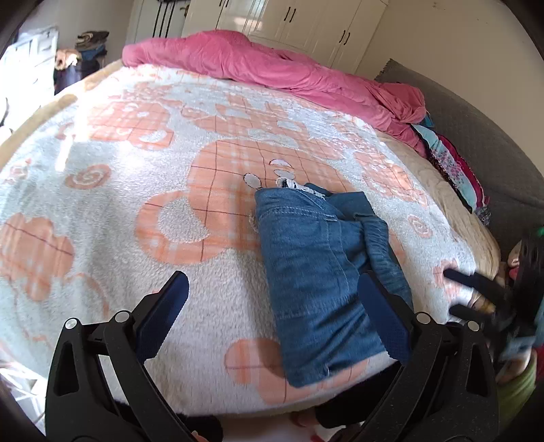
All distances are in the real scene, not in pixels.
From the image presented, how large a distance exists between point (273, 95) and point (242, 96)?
0.15 metres

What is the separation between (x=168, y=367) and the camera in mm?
118

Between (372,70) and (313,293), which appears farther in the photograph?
(372,70)

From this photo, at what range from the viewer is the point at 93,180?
18.9cm

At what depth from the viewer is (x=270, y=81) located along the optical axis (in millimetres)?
696

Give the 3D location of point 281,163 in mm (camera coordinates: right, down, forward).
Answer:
(15, -89, 343)

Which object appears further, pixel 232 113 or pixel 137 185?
pixel 232 113

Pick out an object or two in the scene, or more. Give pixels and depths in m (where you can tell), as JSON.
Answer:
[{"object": "grey padded headboard", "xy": [476, 135]}, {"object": "rumpled pink duvet", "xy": [272, 67], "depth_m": 0.676}, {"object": "wide bed", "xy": [101, 210], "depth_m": 0.170}, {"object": "folded denim pants", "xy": [306, 272], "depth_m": 0.161}]

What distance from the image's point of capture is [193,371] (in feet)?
0.41

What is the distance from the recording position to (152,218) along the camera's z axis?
0.19m

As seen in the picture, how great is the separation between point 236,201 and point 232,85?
53.1 cm

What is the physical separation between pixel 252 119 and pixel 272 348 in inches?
16.99

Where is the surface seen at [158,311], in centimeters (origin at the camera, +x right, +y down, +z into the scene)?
(-4.9, 4.1, 7.5)

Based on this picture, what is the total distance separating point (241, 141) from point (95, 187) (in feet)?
0.82

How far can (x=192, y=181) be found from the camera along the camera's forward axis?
0.25m

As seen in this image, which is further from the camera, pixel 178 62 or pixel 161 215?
pixel 178 62

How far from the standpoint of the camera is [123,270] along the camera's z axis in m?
0.15

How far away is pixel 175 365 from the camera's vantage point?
12.2 centimetres
